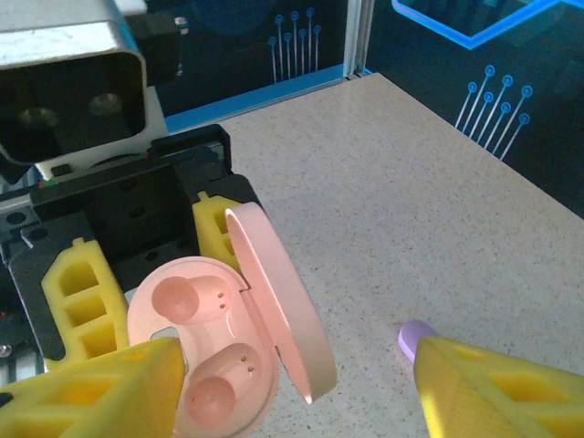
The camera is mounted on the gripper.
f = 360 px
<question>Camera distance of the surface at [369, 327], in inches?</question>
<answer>Depth: 17.5 in.</answer>
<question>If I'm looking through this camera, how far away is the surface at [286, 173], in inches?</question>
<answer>It's about 24.5 in away.</answer>
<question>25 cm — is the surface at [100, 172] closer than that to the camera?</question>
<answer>yes</answer>
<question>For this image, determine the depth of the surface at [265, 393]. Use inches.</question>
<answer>About 4.1 in.</answer>
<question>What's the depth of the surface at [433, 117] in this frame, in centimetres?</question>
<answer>Somewhere near 72.1 cm.</answer>
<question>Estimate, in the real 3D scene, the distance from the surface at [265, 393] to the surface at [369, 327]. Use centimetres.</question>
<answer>36.4 cm or so.</answer>
